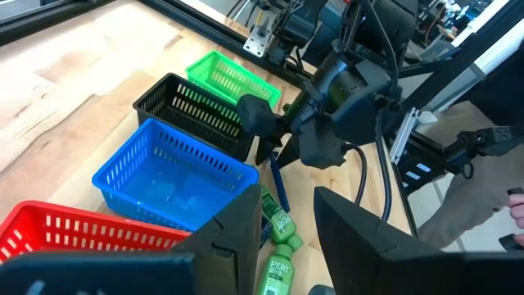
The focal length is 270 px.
Exercise: find the lateral displacement from the fingertips to the red basket at (47, 226). Answer in centimeters. Tell me briefly.
Answer:
Looks like 19.2 centimetres left.
If I wanted my jaws lined up with the blue basket at (168, 181), how far would I slide sideways? Answer in centimeters. Tell me briefly.
Answer:
13.3 centimetres left to line up with the blue basket at (168, 181).
In the wrist camera's image, what's the vertical gap between the red basket at (47, 226) and the gripper's pointing direction? Answer in centimeters. Tell me briefly.
Answer:
About 8.0 centimetres down.
